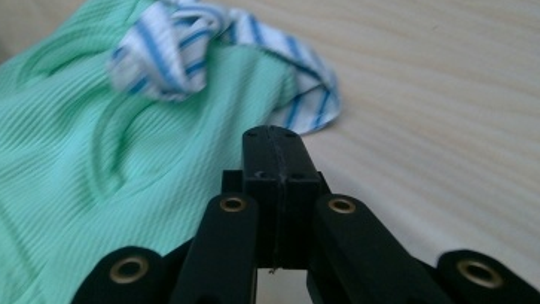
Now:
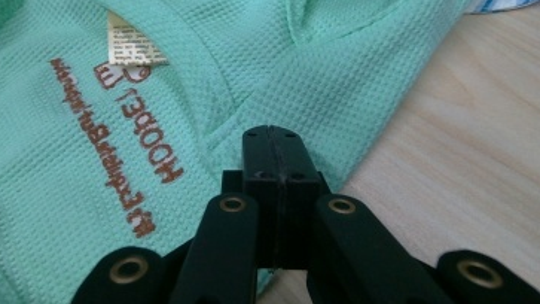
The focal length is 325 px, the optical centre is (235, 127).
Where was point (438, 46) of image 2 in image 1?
hidden
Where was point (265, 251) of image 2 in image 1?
on the gripper
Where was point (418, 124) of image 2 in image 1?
hidden
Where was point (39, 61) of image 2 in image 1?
out of view
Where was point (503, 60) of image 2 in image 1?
hidden
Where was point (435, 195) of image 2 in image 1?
out of view
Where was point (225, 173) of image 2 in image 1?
on the gripper
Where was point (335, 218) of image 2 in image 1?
on the gripper
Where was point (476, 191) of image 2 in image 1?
out of view
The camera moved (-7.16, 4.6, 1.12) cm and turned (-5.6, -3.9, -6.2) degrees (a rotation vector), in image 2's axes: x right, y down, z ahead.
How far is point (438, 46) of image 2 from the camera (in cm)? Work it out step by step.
Same point in image 1: hidden, so can't triangulate
Depth ≈ 13.0 cm
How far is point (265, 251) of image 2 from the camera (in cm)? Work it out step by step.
Same point in image 1: it moves with the camera, so can't triangulate
Depth ≈ 7.5 cm
